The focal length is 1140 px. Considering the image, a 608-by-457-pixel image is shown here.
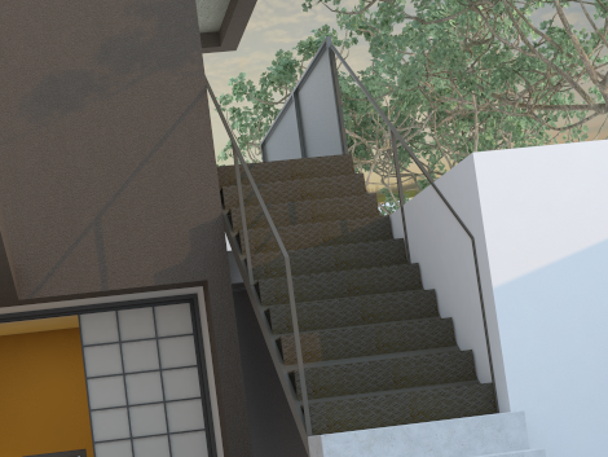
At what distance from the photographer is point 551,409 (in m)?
6.65

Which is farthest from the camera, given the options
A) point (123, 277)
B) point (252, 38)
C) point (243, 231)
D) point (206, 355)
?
point (252, 38)

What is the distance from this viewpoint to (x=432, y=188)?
24.8 ft

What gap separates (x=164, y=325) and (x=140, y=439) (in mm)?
946

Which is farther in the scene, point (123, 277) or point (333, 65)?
point (333, 65)

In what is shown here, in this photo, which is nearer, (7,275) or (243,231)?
(7,275)

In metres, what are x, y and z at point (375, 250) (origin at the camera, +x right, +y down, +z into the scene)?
(0.49, 0.16, 8.12)

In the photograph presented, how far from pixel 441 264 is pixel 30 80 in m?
3.41

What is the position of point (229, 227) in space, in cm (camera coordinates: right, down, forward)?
(-55, -1, 850)

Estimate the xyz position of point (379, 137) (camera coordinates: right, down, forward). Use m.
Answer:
(1.00, -1.21, 15.97)

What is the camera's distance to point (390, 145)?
16.2m

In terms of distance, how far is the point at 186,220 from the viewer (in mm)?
8619

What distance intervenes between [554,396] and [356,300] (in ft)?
4.78

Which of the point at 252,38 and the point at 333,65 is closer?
the point at 333,65

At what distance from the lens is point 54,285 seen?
8.31 meters

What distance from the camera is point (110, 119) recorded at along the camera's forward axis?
8.65 meters

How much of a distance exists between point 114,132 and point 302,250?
1782 millimetres

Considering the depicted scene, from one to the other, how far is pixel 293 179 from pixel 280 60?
21.0 feet

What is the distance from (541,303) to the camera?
677cm

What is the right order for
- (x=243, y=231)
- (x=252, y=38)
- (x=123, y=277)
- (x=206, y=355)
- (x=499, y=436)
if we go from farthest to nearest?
(x=252, y=38) > (x=206, y=355) > (x=123, y=277) > (x=243, y=231) > (x=499, y=436)

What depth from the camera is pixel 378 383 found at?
6903 mm

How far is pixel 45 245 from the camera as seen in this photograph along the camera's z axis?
27.4ft

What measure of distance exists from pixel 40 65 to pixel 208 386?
2813mm
